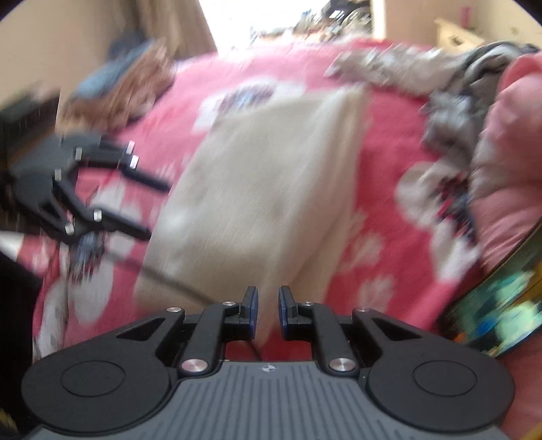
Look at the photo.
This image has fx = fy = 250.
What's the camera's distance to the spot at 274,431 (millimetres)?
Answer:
37 mm
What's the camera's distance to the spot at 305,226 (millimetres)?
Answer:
204 mm
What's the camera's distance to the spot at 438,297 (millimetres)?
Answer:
197 mm
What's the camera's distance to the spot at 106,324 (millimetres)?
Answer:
255 mm
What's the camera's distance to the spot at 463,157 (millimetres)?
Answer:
282 mm
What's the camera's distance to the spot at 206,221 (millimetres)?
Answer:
238 mm
